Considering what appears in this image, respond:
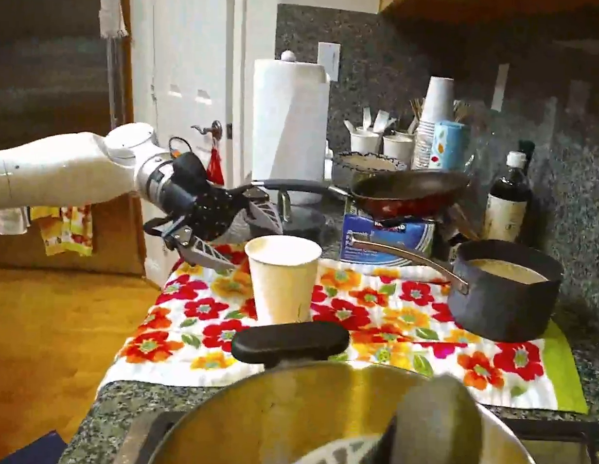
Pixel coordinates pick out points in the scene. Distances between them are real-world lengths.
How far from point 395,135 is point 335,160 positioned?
0.446 meters

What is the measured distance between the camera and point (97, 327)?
7.185ft

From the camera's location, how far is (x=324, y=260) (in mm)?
777

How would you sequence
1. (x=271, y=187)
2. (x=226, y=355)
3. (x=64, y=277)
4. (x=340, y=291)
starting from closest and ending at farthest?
(x=226, y=355)
(x=340, y=291)
(x=271, y=187)
(x=64, y=277)

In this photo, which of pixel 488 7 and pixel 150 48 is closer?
pixel 488 7

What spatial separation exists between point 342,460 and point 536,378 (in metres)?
0.494

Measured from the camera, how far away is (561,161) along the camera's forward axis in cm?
78.3

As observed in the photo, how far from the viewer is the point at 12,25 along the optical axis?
2.260 meters

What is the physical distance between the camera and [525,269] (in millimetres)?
652

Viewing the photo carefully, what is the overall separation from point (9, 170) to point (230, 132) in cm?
121.7

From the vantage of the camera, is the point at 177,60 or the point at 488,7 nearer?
the point at 488,7

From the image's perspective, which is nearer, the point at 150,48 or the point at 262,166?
the point at 262,166

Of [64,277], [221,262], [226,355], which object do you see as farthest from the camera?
[64,277]

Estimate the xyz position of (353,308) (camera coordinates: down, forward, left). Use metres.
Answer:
(0.102, 0.655, -0.070)

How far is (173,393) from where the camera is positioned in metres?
0.477

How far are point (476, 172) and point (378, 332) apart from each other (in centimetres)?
80.3

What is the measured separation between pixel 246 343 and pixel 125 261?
7.945ft

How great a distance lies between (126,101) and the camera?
236.0 centimetres

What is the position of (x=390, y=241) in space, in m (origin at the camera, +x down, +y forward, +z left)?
(0.009, 0.741, -0.138)

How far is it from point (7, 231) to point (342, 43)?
1.959 m

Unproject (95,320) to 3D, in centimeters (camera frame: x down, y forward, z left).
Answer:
(39.1, 223.6, 94.9)

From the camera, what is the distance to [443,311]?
0.653 m

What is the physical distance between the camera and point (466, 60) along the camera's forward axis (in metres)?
1.461
